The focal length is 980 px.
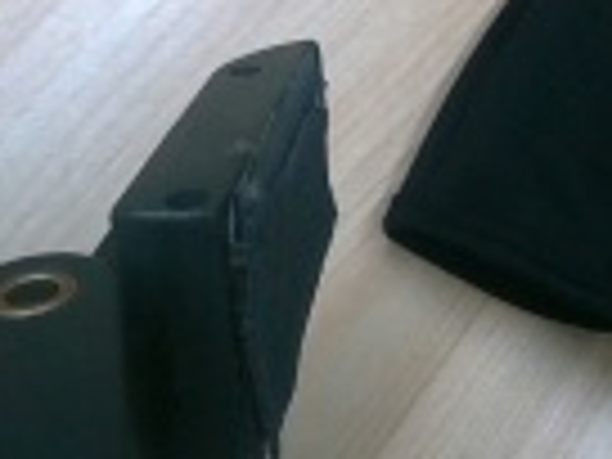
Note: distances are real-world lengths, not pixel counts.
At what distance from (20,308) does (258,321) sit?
18 mm

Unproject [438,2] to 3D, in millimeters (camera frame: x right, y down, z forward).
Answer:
(27, -46, 195)

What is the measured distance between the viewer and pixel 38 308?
0.077 metres

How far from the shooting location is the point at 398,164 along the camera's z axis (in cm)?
18.5

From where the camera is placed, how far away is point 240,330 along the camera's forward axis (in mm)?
83

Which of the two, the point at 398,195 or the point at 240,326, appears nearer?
the point at 240,326

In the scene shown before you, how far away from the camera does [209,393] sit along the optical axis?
0.085m

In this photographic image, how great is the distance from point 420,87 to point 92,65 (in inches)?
2.42

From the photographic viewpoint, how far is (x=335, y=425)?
0.567 ft

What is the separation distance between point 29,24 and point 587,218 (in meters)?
0.109

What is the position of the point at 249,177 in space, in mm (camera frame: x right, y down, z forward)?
(-4, -4, 85)

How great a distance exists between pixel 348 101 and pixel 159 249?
0.113 meters

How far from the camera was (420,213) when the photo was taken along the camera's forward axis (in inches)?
6.78

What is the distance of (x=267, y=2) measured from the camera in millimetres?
194

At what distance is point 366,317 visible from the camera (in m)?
0.178

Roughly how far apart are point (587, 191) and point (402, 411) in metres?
0.051

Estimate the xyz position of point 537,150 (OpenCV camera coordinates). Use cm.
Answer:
(4.2, -1.4, 17.4)

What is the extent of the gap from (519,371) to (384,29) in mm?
72

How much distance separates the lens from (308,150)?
10.1 cm

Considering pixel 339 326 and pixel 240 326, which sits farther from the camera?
pixel 339 326
